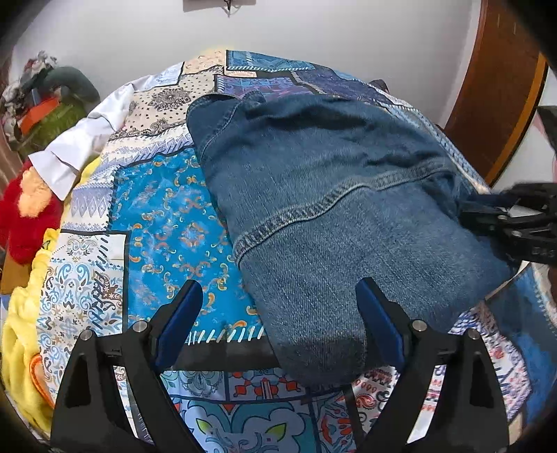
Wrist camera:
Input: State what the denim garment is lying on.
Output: A patterned bedspread
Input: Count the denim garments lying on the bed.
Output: One
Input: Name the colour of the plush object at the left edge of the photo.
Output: The plush object is mostly red.
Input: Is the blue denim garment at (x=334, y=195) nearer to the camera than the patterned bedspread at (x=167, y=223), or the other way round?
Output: The blue denim garment, it seems.
